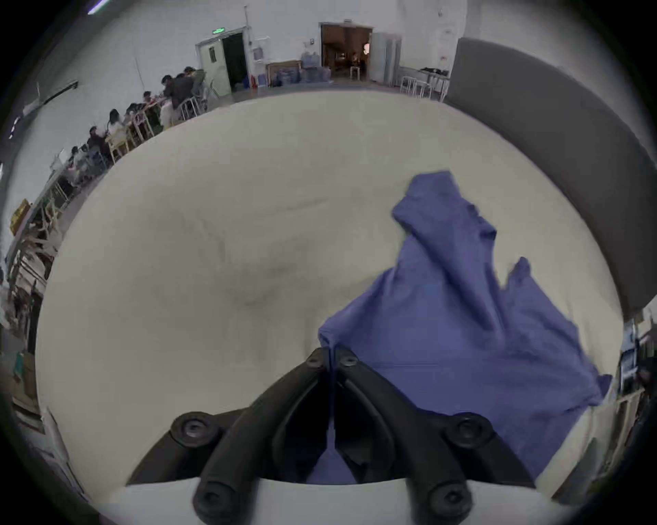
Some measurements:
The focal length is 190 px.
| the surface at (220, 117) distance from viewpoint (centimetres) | 52 |
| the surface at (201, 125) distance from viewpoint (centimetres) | 49 |
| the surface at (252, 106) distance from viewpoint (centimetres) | 55 |
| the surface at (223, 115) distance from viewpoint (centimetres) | 53 |
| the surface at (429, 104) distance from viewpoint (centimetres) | 65 |
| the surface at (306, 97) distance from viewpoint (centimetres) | 58 |
